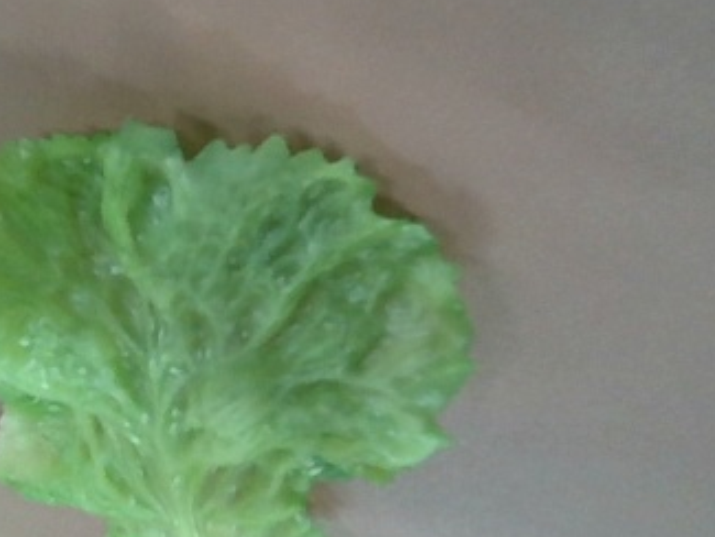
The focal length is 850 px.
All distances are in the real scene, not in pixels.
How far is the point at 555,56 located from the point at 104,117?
7.5cm

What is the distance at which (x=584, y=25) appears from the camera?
0.127 m

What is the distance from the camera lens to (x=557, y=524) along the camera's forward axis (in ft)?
0.666

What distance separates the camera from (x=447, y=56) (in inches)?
5.19

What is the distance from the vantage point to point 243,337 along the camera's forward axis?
0.491 feet

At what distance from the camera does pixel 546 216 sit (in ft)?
0.486

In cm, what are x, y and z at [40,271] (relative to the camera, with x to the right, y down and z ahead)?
(-5.5, 0.1, 14.2)

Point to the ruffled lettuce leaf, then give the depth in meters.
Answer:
[183, 359], 0.152 meters

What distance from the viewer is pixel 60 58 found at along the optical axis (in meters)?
0.139

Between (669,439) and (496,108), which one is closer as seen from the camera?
(496,108)

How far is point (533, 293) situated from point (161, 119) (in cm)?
7.3

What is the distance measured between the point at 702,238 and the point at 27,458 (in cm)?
14.6

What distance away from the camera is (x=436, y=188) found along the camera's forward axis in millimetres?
146

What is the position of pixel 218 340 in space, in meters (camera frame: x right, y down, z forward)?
(-0.025, 0.013, 0.150)

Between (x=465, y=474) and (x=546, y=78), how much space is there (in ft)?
0.321

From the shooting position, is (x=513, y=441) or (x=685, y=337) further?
(x=513, y=441)

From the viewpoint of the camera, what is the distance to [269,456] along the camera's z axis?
0.163 m

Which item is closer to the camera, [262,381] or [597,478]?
[262,381]
